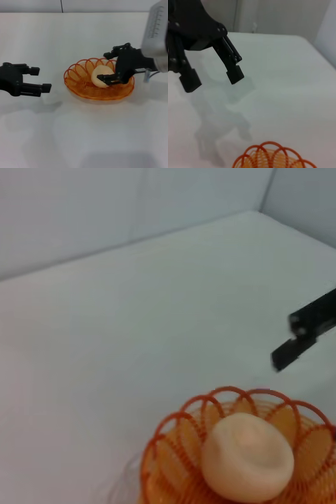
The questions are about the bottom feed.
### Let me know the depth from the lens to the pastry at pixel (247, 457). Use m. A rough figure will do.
approximately 0.33 meters

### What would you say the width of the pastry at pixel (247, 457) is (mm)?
approximately 59 millimeters

